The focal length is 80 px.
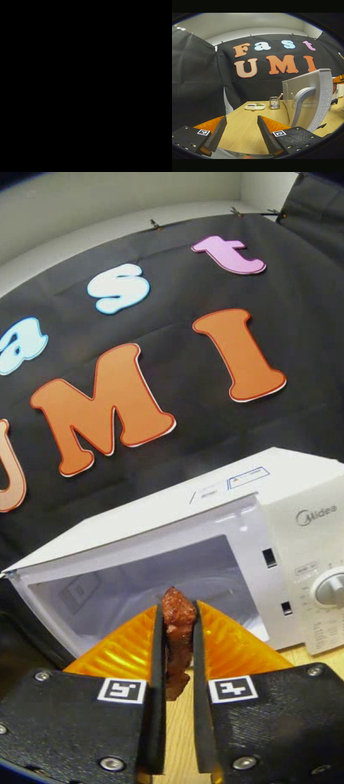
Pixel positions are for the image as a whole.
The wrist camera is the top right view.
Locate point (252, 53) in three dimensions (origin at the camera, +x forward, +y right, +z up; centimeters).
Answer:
(105.2, -6.2, 56.4)

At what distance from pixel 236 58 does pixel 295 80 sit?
0.99 metres

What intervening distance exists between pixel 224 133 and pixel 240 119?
0.16m

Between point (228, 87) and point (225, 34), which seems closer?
point (228, 87)

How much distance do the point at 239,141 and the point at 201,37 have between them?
2.38 m

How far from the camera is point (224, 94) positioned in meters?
1.07

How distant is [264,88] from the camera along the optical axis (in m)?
0.98

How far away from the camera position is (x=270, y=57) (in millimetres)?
964

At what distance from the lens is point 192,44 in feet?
2.06

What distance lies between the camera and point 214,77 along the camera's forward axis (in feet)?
3.08

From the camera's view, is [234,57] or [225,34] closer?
[234,57]

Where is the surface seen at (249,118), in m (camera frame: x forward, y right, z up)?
(0.401, -0.041, -0.214)

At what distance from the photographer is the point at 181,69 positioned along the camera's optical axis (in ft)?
1.47

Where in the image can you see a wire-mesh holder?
[275, 102]

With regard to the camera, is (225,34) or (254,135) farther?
(225,34)

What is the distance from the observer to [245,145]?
17.1 centimetres

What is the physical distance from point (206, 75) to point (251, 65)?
0.61 m

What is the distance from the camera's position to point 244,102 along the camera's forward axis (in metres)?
1.09

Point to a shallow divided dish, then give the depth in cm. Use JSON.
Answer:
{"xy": [255, 106], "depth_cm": 63.2}
